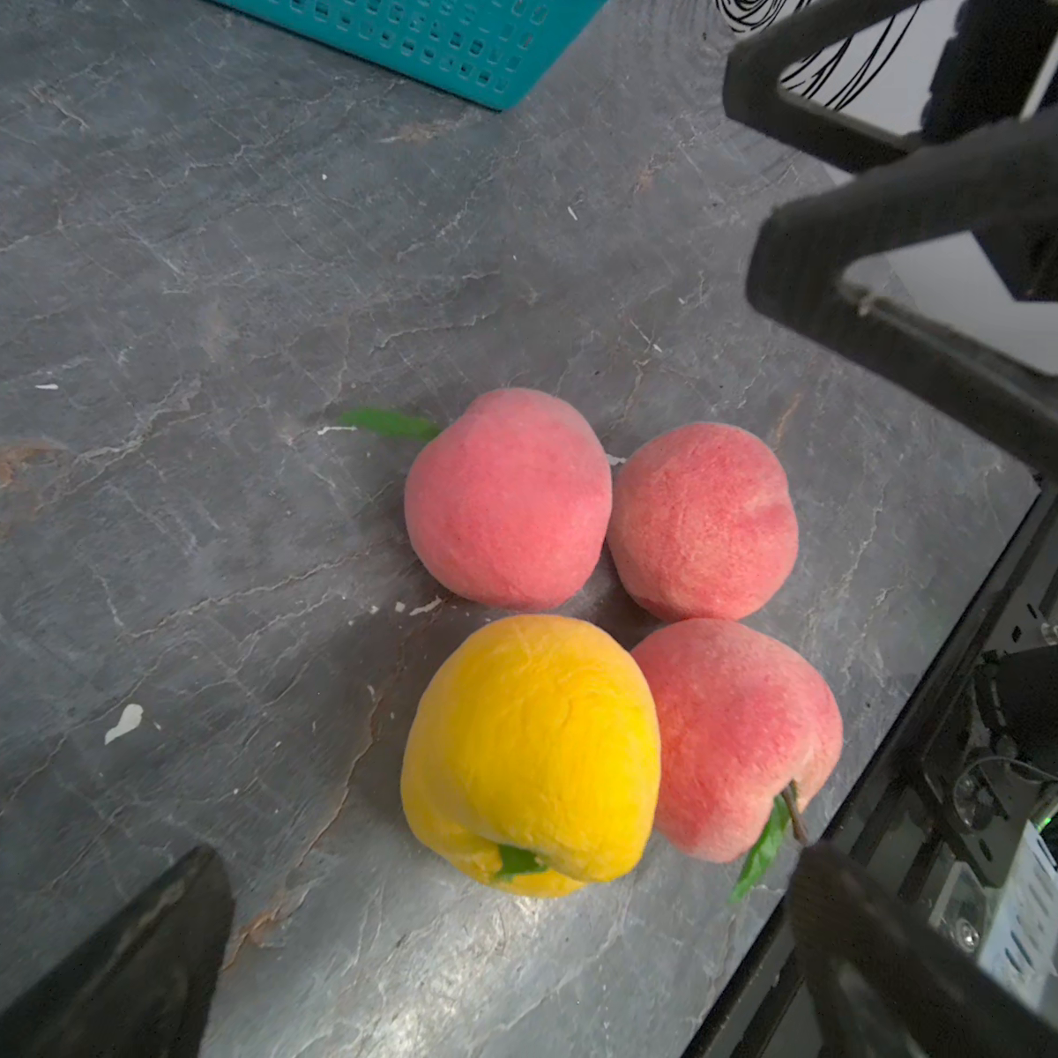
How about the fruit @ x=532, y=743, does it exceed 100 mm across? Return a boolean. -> false
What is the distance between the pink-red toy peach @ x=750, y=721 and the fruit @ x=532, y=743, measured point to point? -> My estimate is 78 mm.
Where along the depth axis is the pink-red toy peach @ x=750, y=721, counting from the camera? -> Maybe 182 mm.
